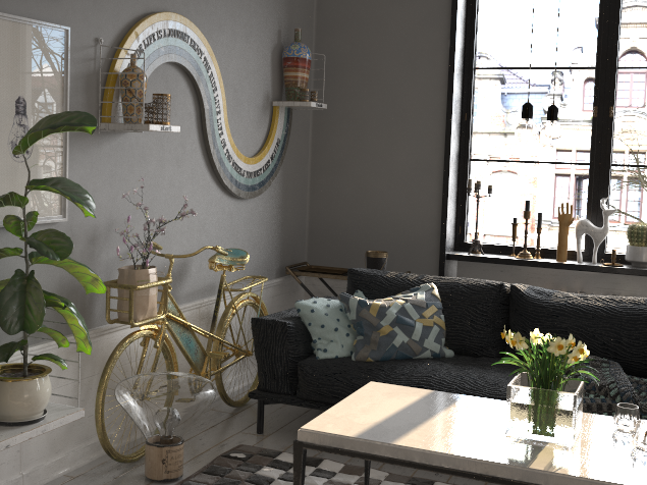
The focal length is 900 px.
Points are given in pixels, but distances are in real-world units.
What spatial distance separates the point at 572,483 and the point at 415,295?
2022 millimetres

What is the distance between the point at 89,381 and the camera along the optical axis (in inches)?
158

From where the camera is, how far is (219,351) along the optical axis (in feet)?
15.3

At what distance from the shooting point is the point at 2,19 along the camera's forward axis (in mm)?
3304

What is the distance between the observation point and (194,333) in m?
4.44

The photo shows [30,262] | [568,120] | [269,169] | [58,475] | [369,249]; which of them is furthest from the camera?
[568,120]

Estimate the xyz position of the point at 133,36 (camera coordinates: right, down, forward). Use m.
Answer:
(-0.86, -0.94, 4.06)

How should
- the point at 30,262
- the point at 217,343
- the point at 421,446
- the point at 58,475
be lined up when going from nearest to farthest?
the point at 421,446, the point at 30,262, the point at 58,475, the point at 217,343

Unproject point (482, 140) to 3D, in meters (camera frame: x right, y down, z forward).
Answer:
(6.43, -4.15, 36.68)

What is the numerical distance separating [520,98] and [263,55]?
32.0 meters

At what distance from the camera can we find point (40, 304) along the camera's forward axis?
124 inches

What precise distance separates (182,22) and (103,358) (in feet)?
5.52

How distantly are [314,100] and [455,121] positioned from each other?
0.94 metres

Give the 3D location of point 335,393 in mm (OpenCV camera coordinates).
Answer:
(56, 713, 4277)

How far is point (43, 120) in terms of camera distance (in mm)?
3246

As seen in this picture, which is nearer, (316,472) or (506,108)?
(316,472)

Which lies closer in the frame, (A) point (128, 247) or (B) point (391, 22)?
(A) point (128, 247)

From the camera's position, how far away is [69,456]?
3.90m

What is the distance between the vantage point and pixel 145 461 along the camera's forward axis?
385 centimetres

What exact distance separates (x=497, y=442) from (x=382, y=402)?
20.8 inches

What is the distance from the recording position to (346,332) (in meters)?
4.51

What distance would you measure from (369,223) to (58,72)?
279 centimetres

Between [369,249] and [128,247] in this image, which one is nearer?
[128,247]
